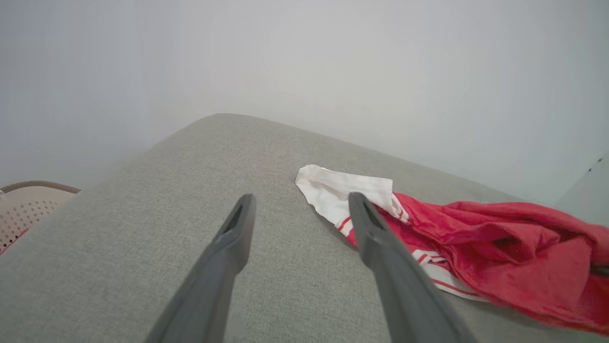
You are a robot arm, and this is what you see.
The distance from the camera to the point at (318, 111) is sixty-six centimetres.
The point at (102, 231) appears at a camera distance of twenty-three centimetres.
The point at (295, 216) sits twenty-nine centimetres from the camera.
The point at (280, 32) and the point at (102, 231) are fifty-four centimetres apart.
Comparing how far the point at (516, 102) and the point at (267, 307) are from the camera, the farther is the point at (516, 102).
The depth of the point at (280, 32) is fifty-seven centimetres.
